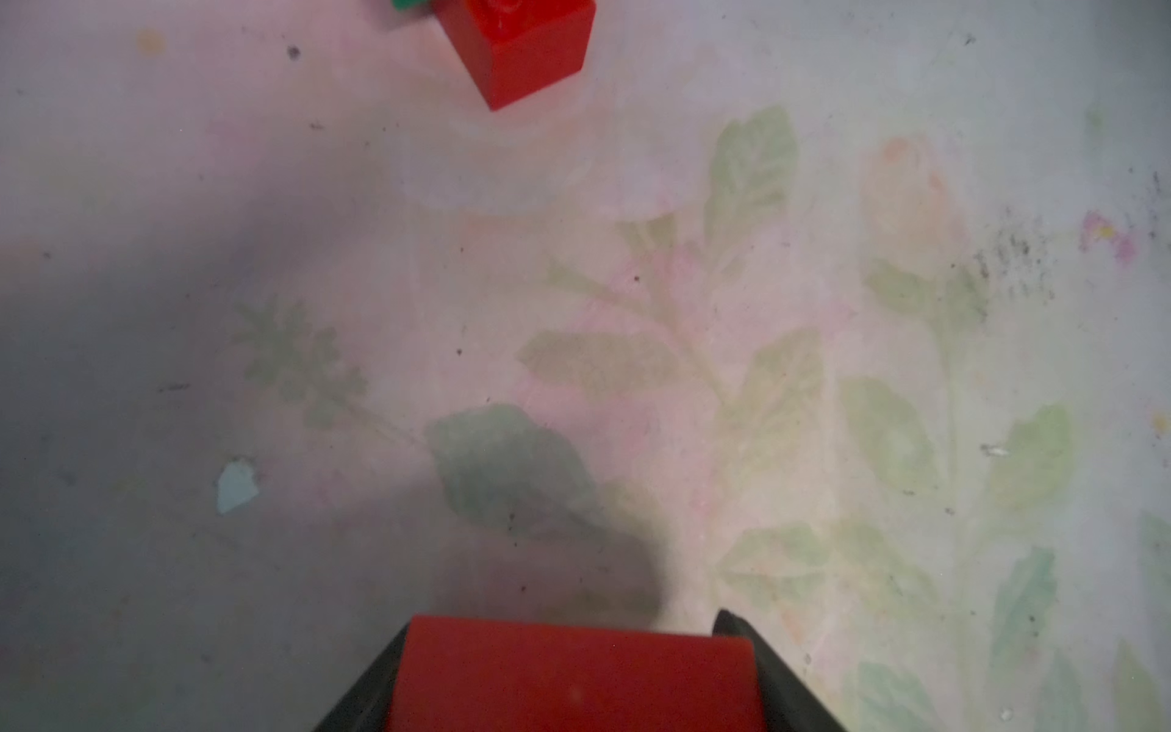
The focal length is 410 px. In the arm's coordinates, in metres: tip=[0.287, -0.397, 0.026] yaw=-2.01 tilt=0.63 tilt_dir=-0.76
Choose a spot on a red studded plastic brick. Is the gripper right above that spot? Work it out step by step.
Red studded plastic brick: pixel (518, 41)
Where the gripper would land: (564, 608)
Error right in the image: about -0.015 m
Error up in the image: about 0.128 m
Image right, in the arm's axes = (cos(yaw), sin(yaw)) = (cos(-2.01), sin(-2.01)) = (-0.425, -0.905)
Image up, in the arm's axes = (-sin(yaw), cos(yaw)) = (0.905, -0.425)
Move = error right * image right + error up * image up = -0.015 * (-0.425, -0.905) + 0.128 * (0.905, -0.425) = (0.122, -0.041) m
Target = tip + move = (0.287, -0.397) + (0.122, -0.041) = (0.409, -0.438) m
Length of the move = sqrt(0.122^2 + (-0.041)^2) = 0.129 m
Lined up (within 0.02 m)? 0.129 >= 0.02, so no
